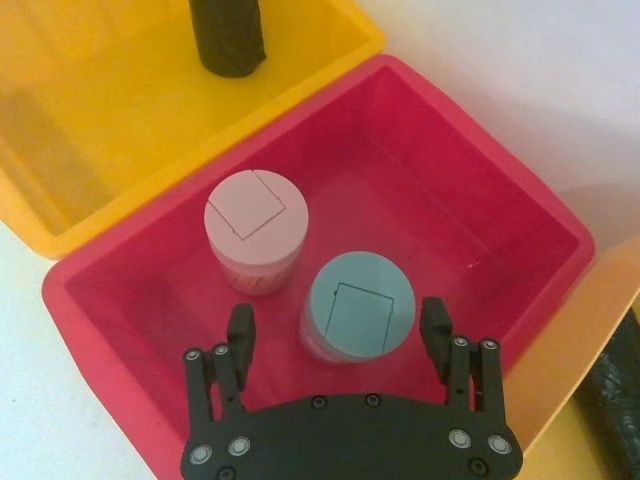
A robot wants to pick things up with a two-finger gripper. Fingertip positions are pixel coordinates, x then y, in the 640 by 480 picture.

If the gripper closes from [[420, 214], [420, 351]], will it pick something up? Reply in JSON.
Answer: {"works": false, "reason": "slips"}

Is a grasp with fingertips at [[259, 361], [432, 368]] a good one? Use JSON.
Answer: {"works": false, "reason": "slips"}

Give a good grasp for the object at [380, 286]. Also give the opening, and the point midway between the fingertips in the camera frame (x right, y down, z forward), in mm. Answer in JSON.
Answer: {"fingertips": [[349, 390], [352, 242]], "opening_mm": 78, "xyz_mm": [16, 38, 208]}

